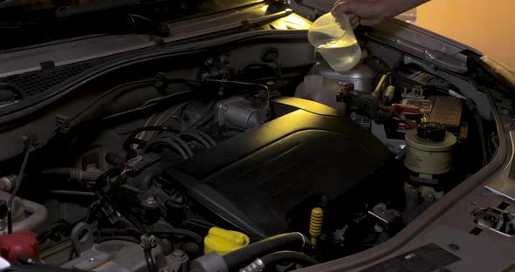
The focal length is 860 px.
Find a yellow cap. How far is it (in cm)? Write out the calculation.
Position in the image: (224, 241)
Opposite edges: (204, 241), (249, 240)
Span in pixels = sqrt((249 - 204)^2 + (241 - 240)^2) = 45 px
Actual span ≈ 9.2 cm
Distance from the camera = focal length * actual span / span in pixels = 860 * 9.2 / 45 = 175.8 cm
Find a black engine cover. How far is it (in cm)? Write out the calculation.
Position in the image: (283, 166)
Opposite edges: (190, 193), (375, 138)
Span in pixels = sqrt((375 - 190)^2 + (193 - 138)^2) = 193 px
Actual span ≈ 45.1 cm
Distance from the camera = focal length * actual span / span in pixels = 860 * 45.1 / 193 = 201.0 cm
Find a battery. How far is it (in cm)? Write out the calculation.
Position in the image: (447, 112)
Opposite edges: (440, 96), (456, 133)
Span in pixels = sqrt((456 - 440)^2 + (133 - 96)^2) = 40 px
Actual span ≈ 11.3 cm
Distance from the camera = focal length * actual span / span in pixels = 860 * 11.3 / 40 = 242.9 cm
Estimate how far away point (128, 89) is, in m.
2.25
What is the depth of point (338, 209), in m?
1.98
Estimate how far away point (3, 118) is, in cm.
192.5
